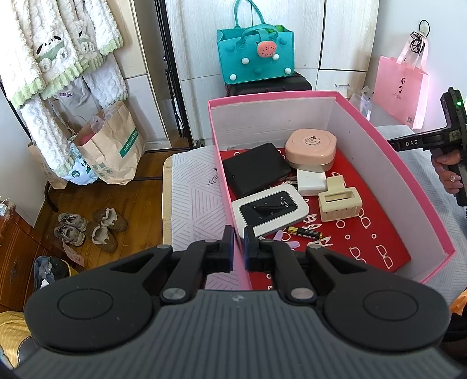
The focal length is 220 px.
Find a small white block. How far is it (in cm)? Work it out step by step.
Pixel: (311, 181)
Edges: (297, 183), (326, 181)
Apparent size = sqrt((326 - 297)^2 + (183 - 181)^2) = 29 px
Real size ≈ 4.0 cm
Depth = focal length * real size / apparent size = 220 * 4.0 / 29 = 30.3 cm
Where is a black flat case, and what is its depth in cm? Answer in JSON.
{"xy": [255, 172], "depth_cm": 30.1}
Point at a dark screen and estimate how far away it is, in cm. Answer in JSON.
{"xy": [270, 211], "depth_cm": 26.8}
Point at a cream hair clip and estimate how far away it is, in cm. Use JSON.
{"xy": [340, 201], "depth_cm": 24.5}
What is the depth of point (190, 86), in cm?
96.4
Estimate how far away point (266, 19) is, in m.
0.761
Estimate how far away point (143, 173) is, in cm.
125.9
